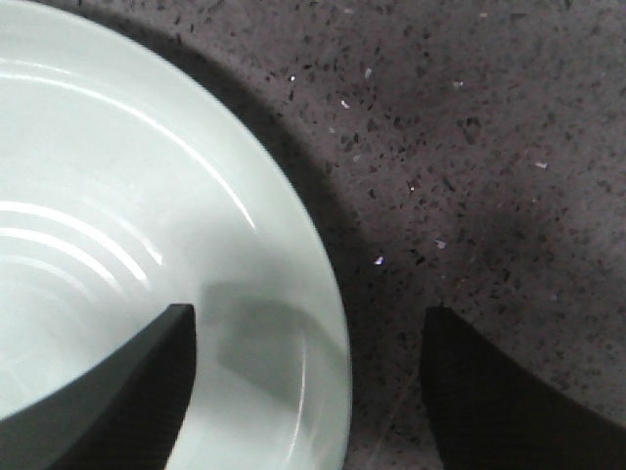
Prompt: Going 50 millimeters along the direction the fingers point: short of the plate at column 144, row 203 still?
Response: No

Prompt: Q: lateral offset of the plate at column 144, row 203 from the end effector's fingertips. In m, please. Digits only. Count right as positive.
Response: -0.044

